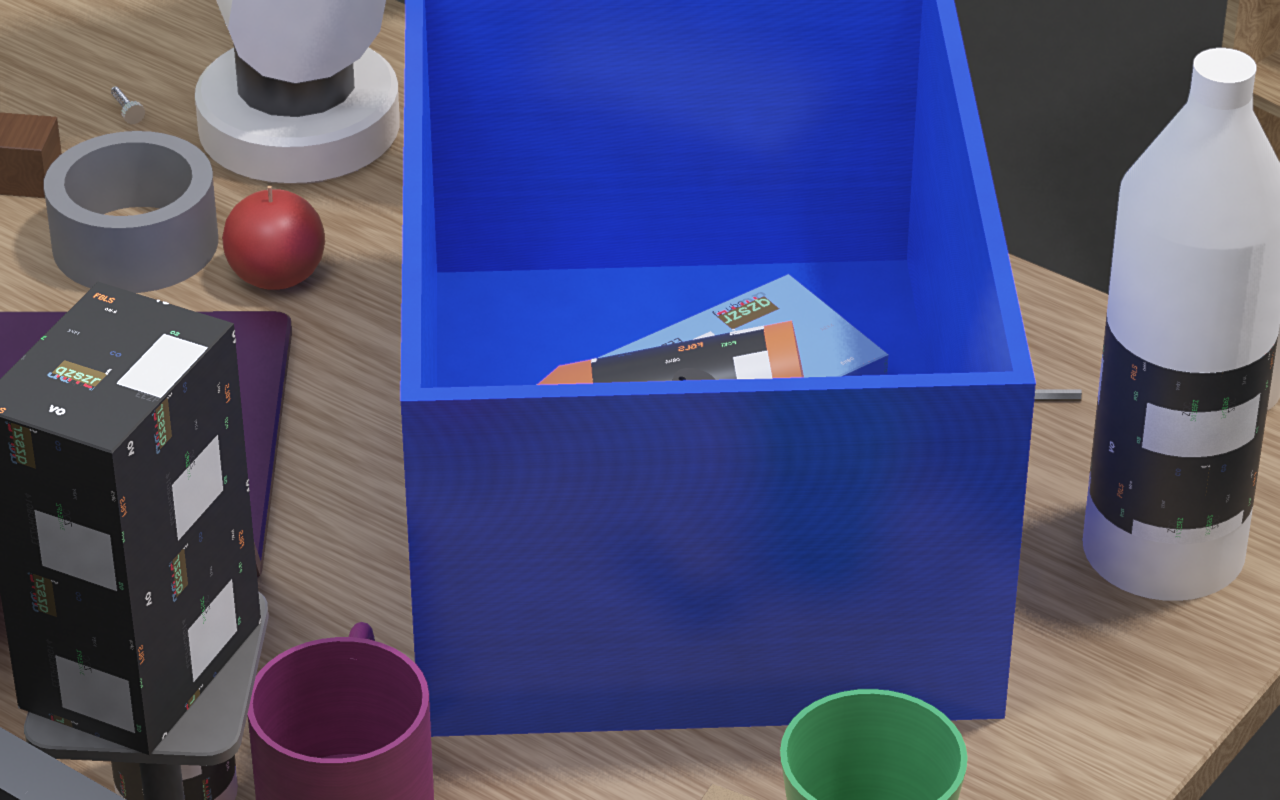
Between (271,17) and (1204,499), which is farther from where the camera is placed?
(271,17)

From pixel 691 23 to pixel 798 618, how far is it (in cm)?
40.5

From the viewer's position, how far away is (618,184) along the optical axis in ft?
6.691

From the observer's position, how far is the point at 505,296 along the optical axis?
205.6 cm

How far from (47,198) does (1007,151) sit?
1799 mm

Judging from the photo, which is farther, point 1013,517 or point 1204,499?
point 1204,499

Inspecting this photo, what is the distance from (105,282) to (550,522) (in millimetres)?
481

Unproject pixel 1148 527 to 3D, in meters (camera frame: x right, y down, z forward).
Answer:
(0.267, 0.067, 1.825)

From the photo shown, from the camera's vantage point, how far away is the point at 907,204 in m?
2.058

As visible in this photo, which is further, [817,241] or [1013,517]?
[817,241]

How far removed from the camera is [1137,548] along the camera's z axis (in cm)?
183.7

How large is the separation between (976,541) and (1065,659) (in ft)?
0.465

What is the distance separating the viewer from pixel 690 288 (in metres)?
2.062

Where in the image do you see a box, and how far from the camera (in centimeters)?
(124,516), 142.0 centimeters

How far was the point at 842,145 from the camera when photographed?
2.029 metres

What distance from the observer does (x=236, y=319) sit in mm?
2023

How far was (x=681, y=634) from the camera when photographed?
173.5 centimetres

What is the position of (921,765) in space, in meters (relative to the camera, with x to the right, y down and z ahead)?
(0.134, 0.174, 1.657)
